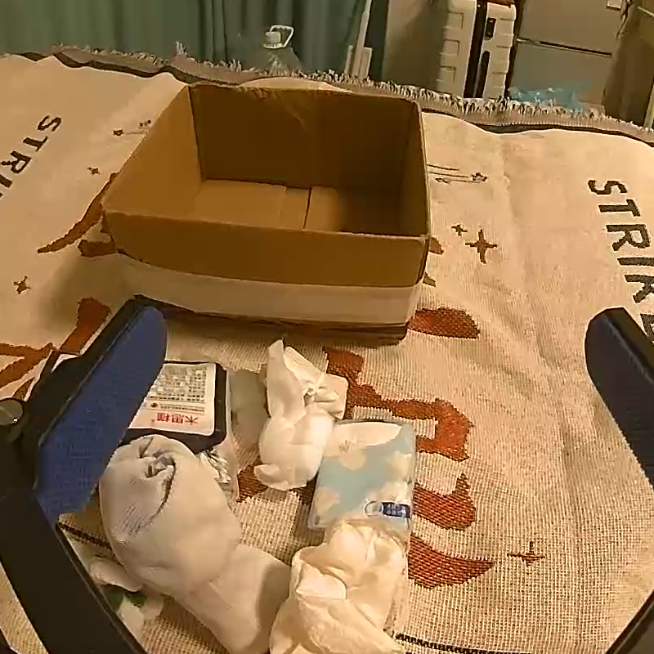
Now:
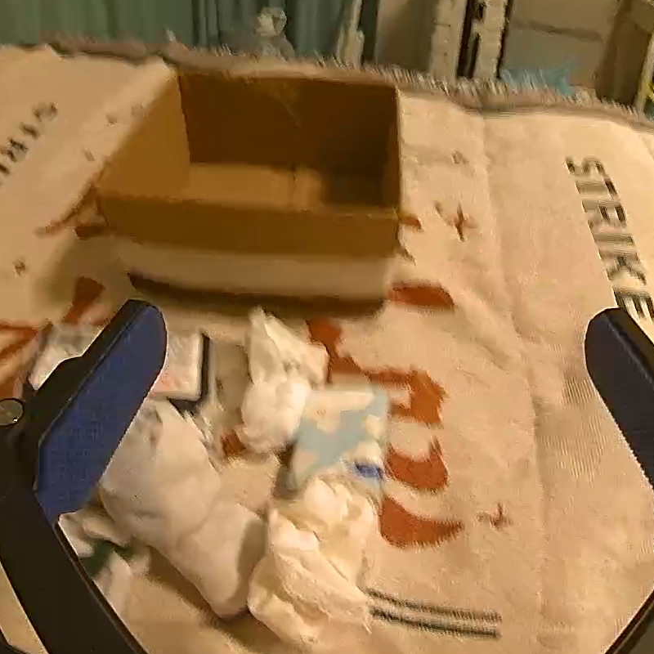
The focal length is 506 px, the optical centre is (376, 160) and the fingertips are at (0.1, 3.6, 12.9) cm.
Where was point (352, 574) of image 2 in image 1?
[381, 620]
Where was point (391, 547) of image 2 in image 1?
[420, 588]
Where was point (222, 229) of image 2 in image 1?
[237, 251]
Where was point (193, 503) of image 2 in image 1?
[210, 549]
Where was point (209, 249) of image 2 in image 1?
[222, 273]
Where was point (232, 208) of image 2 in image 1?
[248, 229]
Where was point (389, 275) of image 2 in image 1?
[411, 300]
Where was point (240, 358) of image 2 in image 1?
[256, 389]
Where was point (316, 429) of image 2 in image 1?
[339, 466]
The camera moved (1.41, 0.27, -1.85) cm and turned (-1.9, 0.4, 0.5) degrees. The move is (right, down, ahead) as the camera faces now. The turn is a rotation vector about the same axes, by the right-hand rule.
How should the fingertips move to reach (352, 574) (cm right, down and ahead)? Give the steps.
In image 1: (381, 620)
Lens distortion: too large to triangulate
Depth ≈ 18.4 cm
Right of the camera ≈ -1.2 cm
Down from the camera ≈ 20.0 cm
Offset = (right, down, depth) − fingertips = (-1.2, 20.0, 18.4) − (0.1, 3.6, 12.9) = (-1.3, 16.4, 5.5) cm
Between the fingers? no
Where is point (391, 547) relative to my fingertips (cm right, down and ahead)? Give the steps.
In image 1: (420, 588)
Lens distortion: too large to triangulate
Depth ≈ 22.0 cm
Right of the camera ≈ 0.8 cm
Down from the camera ≈ 21.4 cm
Offset = (right, down, depth) − fingertips = (0.8, 21.4, 22.0) − (0.1, 3.6, 12.9) = (0.7, 17.8, 9.1) cm
Between the fingers? no
